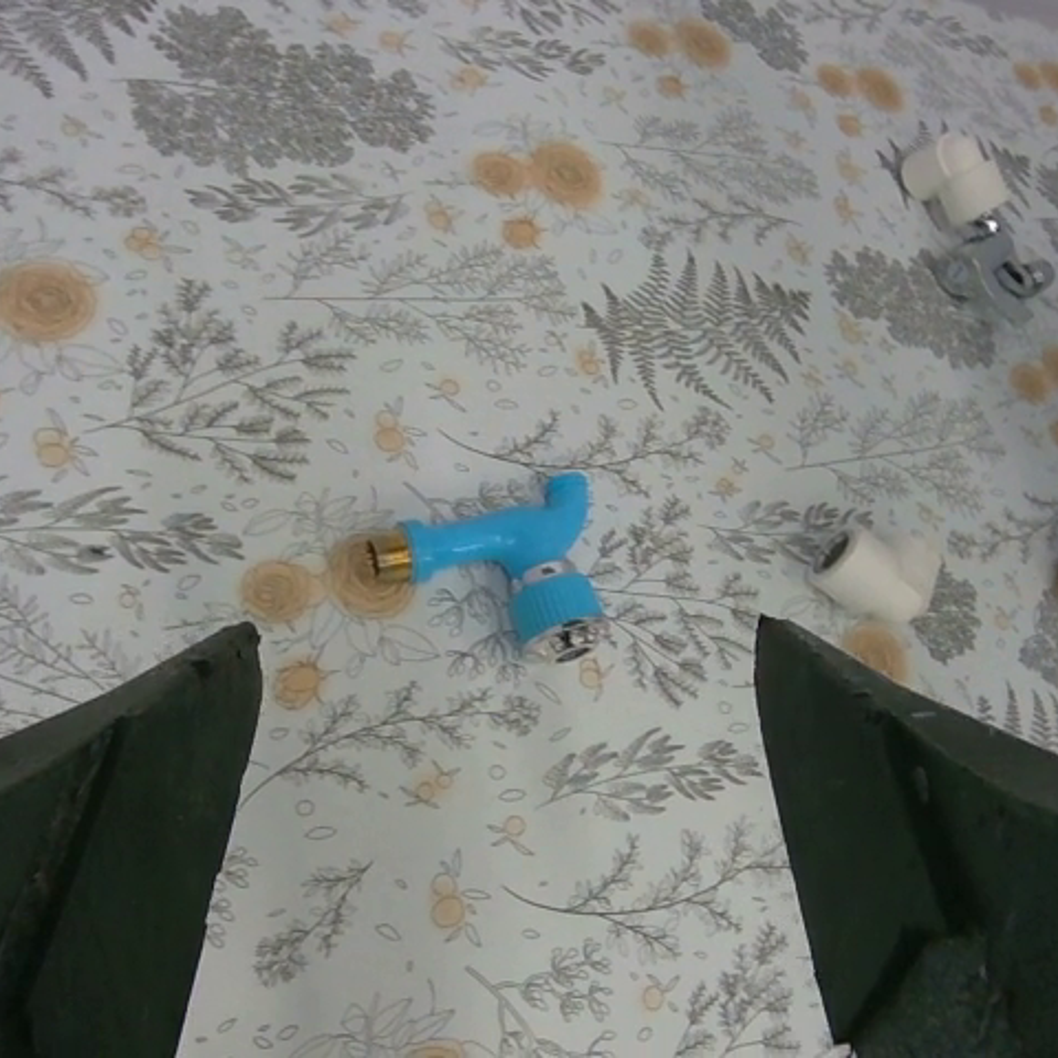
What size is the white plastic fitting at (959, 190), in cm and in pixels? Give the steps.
Physical size ≈ 5.6 cm
Endpoints: (931, 144), (976, 218)
Apparent size = √((976 - 931)² + (218 - 144)²) = 87 px
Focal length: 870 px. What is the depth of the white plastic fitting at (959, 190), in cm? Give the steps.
Distance from the camera = focal length · physical size / apparent size = 870 · 5.6 / 87 = 56.0 cm
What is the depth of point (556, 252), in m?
0.465
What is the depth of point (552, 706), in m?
0.379
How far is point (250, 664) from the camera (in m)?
0.145
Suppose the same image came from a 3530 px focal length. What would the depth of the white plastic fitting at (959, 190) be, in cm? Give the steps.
Distance from the camera = focal length · physical size / apparent size = 3530 · 5.6 / 87 = 227.2 cm
